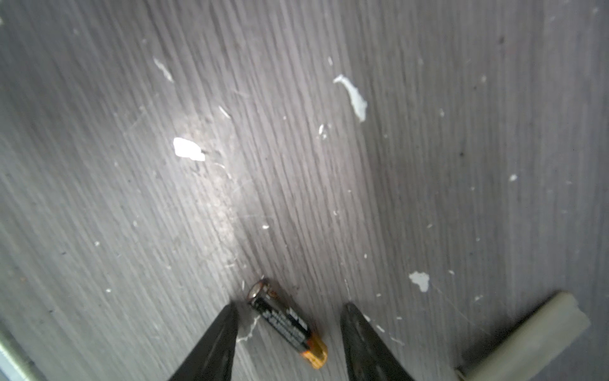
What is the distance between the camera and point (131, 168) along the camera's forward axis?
8.0 cm

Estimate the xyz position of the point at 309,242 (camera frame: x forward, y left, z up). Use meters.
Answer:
(0.087, -0.007, -0.019)

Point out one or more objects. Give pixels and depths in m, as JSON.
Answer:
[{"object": "battery", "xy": [286, 324], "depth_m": 0.087}, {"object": "table", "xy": [297, 165], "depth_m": 0.078}]

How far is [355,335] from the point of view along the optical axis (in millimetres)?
75

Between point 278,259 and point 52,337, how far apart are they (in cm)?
11.8

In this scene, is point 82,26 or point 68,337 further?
point 68,337

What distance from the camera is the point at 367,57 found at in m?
0.069

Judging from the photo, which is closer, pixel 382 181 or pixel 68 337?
pixel 382 181

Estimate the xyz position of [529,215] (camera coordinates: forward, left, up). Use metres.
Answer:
(0.082, -0.092, -0.008)

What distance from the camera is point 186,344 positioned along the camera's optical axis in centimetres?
10.2

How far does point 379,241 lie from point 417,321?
0.144 feet

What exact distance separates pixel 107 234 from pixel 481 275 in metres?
0.156

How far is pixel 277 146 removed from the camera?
7.7 cm

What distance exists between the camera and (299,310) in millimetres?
96

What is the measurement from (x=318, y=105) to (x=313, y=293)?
72 mm

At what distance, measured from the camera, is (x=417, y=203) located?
0.081 meters

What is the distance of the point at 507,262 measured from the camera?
88 millimetres
